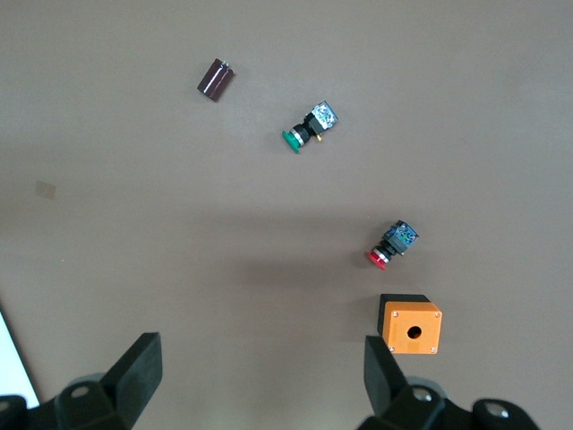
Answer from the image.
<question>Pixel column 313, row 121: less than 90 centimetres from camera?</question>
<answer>Yes</answer>
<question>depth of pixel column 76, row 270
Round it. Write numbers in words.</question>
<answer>Fifty-six centimetres</answer>
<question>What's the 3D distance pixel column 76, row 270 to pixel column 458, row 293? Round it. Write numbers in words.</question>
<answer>Sixty-three centimetres</answer>
